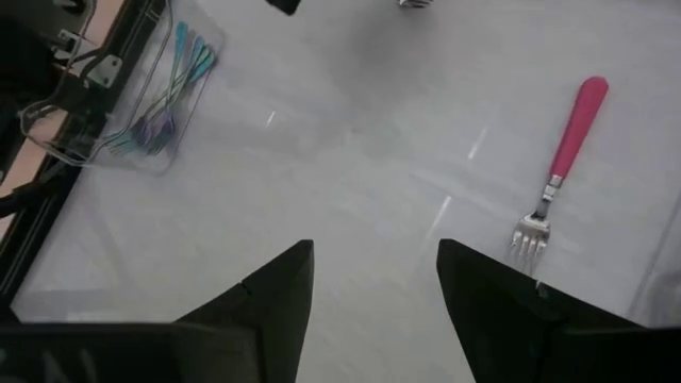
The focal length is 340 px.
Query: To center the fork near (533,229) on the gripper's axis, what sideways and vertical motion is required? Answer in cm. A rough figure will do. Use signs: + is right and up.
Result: [16, -8]
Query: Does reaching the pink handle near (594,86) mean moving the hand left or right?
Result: right
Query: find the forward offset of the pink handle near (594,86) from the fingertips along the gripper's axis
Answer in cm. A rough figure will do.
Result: 21
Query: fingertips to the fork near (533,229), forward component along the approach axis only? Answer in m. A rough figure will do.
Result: 0.17
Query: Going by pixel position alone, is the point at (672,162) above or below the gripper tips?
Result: above
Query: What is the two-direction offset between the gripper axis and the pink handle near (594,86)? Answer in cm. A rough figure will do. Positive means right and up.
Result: [21, 4]
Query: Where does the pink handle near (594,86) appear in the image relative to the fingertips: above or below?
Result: above
